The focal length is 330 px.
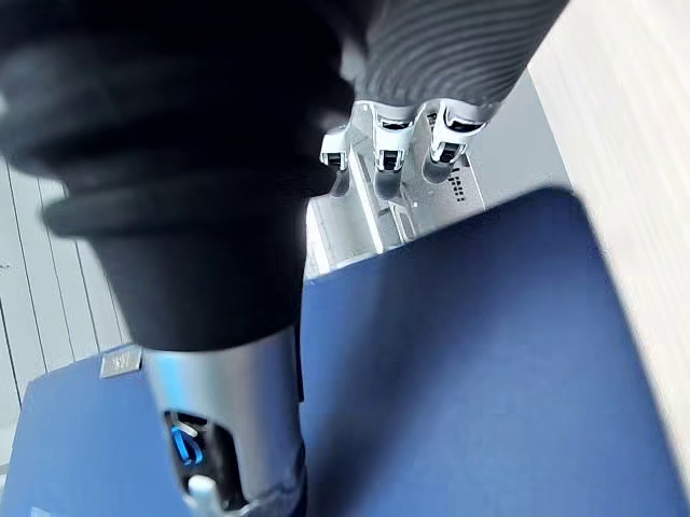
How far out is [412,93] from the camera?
0.102 metres

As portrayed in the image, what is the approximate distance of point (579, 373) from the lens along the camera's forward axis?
98mm

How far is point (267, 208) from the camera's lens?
0.052 meters

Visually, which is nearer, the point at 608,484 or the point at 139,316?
the point at 139,316

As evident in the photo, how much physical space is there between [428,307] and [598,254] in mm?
60

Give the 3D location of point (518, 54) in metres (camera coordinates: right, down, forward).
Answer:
(0.051, -0.061, 0.089)

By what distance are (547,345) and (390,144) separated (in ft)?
0.382

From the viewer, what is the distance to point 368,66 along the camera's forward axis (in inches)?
3.68

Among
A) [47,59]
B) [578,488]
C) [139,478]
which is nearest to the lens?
[47,59]

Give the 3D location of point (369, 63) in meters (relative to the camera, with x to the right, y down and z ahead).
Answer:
(0.010, -0.060, 0.093)

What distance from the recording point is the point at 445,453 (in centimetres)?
12.2

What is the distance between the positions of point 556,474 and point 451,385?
0.127 ft

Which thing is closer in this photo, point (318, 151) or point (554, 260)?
point (318, 151)

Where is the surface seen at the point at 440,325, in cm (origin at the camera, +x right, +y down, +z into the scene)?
(3.7, 1.9, 11.3)

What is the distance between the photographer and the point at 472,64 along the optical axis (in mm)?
95

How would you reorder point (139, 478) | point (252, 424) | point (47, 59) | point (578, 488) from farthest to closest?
point (139, 478), point (578, 488), point (252, 424), point (47, 59)

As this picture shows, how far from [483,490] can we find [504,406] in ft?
0.095

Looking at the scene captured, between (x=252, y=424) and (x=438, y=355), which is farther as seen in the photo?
(x=438, y=355)

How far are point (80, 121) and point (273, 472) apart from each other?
82mm

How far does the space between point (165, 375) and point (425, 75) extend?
0.108 meters

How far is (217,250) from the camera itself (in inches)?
2.02

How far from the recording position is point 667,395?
15.3 centimetres

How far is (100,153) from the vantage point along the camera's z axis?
54 mm
